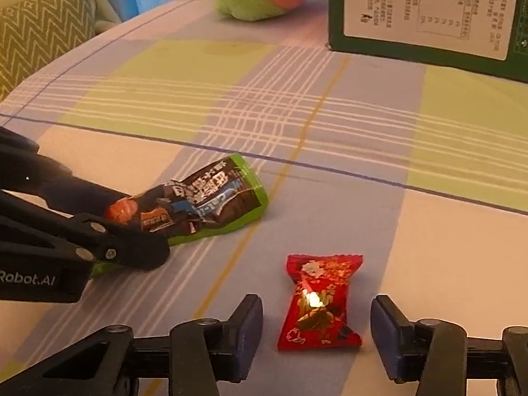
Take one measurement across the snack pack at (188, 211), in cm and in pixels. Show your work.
True size ~ 3.3 cm
Edges: (176, 180), (200, 239)
Size in pixels = sqrt((200 - 176)**2 + (239 - 180)**2) = 64 px
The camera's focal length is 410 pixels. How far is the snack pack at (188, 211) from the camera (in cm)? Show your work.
Distance from the camera = focal length * true size / size in pixels = 410 * 3.3 / 64 = 21.1 cm
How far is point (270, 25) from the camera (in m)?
0.425
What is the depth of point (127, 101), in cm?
31.1
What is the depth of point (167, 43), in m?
0.403
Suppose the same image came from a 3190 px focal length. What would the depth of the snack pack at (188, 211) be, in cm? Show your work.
Distance from the camera = focal length * true size / size in pixels = 3190 * 3.3 / 64 = 164.5 cm
